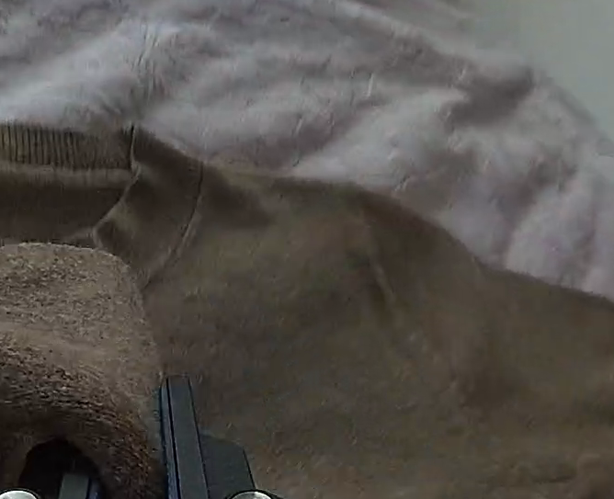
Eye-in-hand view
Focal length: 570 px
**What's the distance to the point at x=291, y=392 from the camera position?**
Maybe 19.7cm.

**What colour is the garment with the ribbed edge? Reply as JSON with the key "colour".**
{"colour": "brown"}

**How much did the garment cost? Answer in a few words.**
Can't tell from the photo.

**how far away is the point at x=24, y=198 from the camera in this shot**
Its depth is about 18.6cm.

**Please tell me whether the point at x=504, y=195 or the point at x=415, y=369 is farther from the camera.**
Looks like the point at x=504, y=195.

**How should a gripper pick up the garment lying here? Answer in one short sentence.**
Pinch a fold of the fabric gently and lift slowly so it doesn't snag or stretch.

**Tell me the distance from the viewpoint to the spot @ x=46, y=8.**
Maybe 25.3cm.

